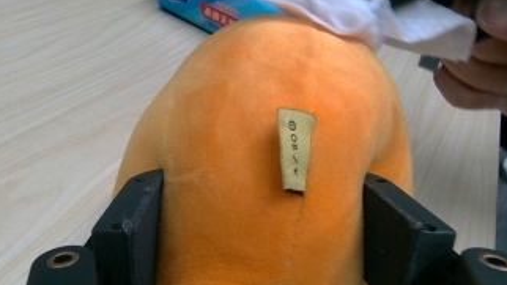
Suppose a fan blew on the tissue from the side that faces the centre of the picture. Which way would it get pushed, left or right? Right.
When the tissue is pulled away from the small tan tag located at 296,150, which side of the tissue goes first, left or right? Right.
Under the rule 'ignore the plush toy unless it is the farther of it and the tissue from the lens', is the plush toy ignored? Yes.
A robot ignoring depth compares the image sizes of the tissue and the plush toy. Would it underestimate or overestimate the true size of the plush toy relative to the tissue? Overestimate.
